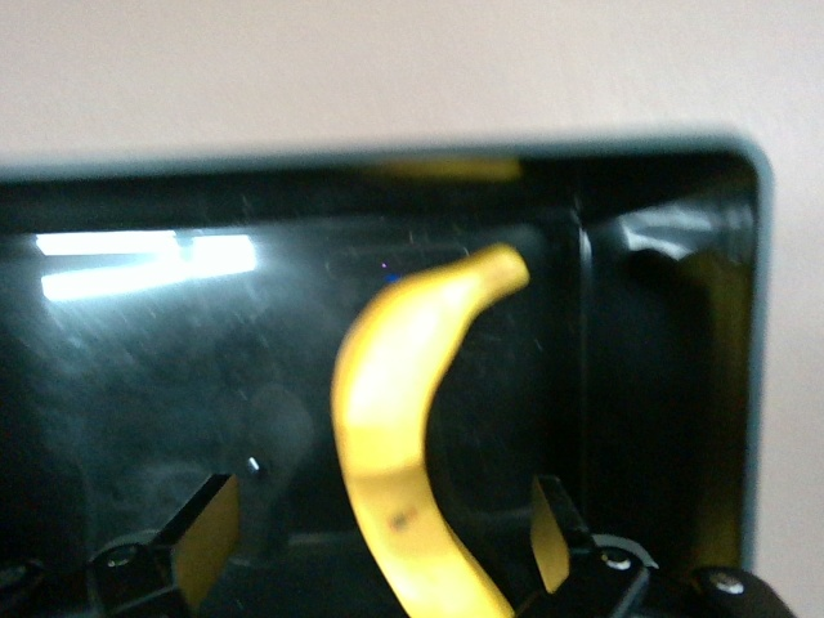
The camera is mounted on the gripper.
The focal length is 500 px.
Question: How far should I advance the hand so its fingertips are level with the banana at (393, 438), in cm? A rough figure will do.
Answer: 2 centimeters

